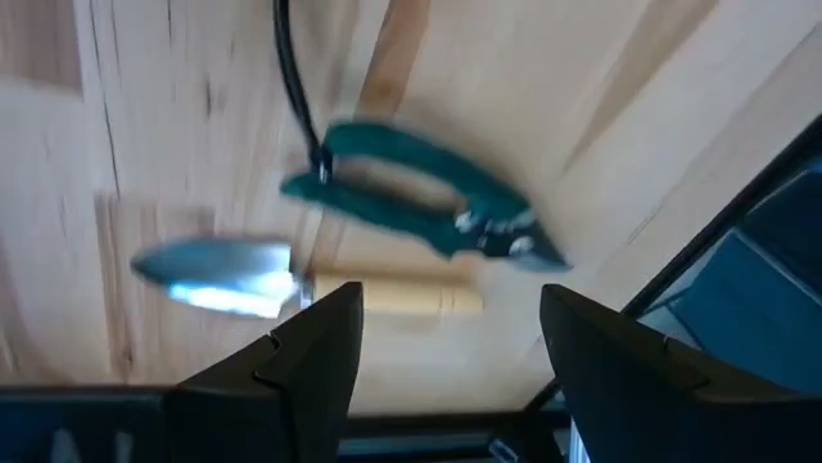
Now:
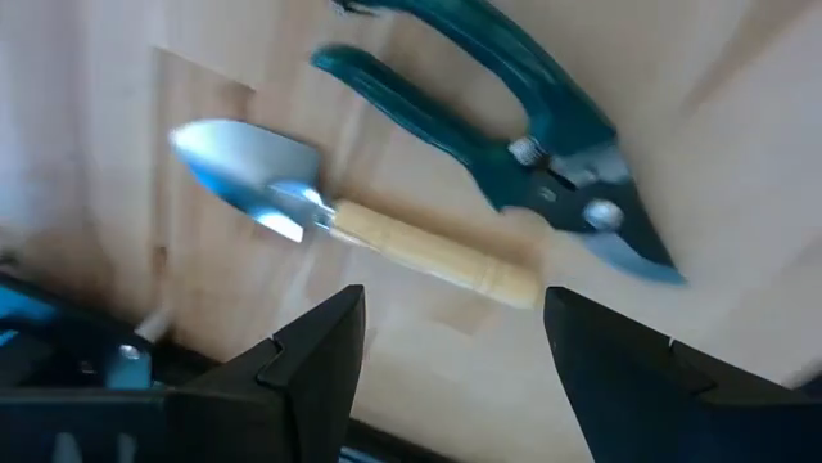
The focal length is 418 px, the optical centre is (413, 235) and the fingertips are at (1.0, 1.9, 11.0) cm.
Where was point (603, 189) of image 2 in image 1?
[521, 230]
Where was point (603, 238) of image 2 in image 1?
[522, 256]
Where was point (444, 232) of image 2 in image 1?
[404, 279]
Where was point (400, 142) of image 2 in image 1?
[357, 226]
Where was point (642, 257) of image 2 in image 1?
[545, 262]
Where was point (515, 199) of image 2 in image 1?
[459, 251]
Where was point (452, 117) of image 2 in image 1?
[406, 206]
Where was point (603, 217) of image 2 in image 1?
[523, 245]
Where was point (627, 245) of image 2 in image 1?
[537, 256]
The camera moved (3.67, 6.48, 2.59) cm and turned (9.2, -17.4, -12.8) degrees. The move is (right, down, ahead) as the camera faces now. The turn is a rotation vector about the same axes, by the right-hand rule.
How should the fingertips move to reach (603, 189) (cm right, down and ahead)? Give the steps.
Match in image 1: (521, 230)
Lens distortion: small
With the camera's turn undone = (521, 230) rotated by (-9.2, 17.4, 12.8) degrees = (665, 345)
Parallax in y = 345 - 189 = 156 px
Pixels from centre = 345 - 235 = 110 px
Depth = (focal length * move down - pixels from centre * move ahead) / parallax = (418 * 6.48 - 110 * 2.59) / 156 = (2708.64 - 284.9) / 156 = 2423.74 / 156 = 15.5 cm
Right of the camera = (x - centre x) * depth / focal length = (603 - 413) * 15.5 / 418 = 7.0 cm
Down from the camera = (y - centre y) * depth / focal length = (189 - 235) * 15.5 / 418 = -1.7 cm
From the fingertips = (right, down, depth) - fingertips = (7.0, -1.7, 15.5) - (1.0, 1.9, 11.0) = (6.0, -3.6, 4.5) cm
Between the fingers? no
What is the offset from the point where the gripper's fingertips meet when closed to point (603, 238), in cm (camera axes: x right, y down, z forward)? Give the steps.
Match in image 1: (522, 256)
Lens distortion: small
With the camera's turn undone = (522, 256) rotated by (-9.2, 17.4, 12.8) degrees = (662, 376)
Parallax in y = 376 - 238 = 138 px
Pixels from centre = 376 - 235 = 141 px
Depth = (focal length * move down - pixels from centre * move ahead) / parallax = (418 * 6.48 - 141 * 2.59) / 138 = (2708.64 - 365.19) / 138 = 2343.45 / 138 = 17.0 cm
Right of the camera = (x - centre x) * depth / focal length = (603 - 413) * 17.0 / 418 = 7.7 cm
Down from the camera = (y - centre y) * depth / focal length = (238 - 235) * 17.0 / 418 = 0.1 cm
From the fingertips = (right, down, depth) - fingertips = (7.7, 0.1, 17.0) - (1.0, 1.9, 11.0) = (6.7, -1.8, 6.0) cm
Between the fingers? no
